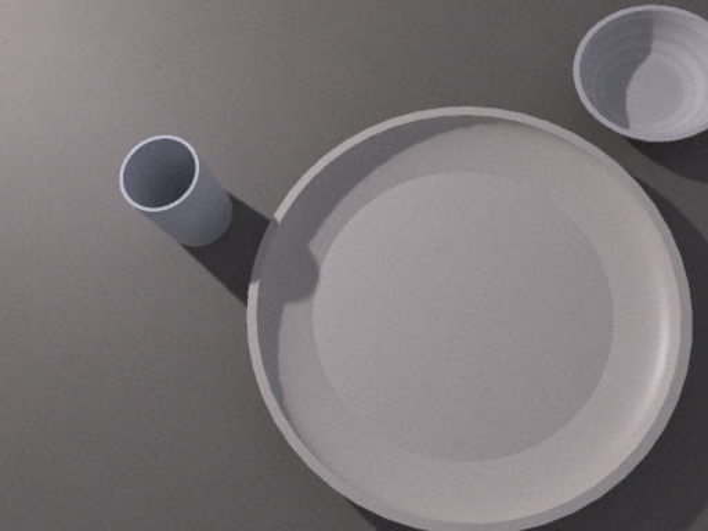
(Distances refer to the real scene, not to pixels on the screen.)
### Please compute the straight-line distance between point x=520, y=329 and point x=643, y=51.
6.5 inches.

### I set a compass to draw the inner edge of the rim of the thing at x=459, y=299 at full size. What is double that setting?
7.7 inches.

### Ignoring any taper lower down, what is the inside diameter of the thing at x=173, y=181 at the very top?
1.4 inches.

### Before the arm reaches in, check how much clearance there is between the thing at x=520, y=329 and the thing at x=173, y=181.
1.1 inches.

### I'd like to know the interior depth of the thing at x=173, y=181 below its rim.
1.9 inches.

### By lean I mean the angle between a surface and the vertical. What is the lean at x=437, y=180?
89 deg.

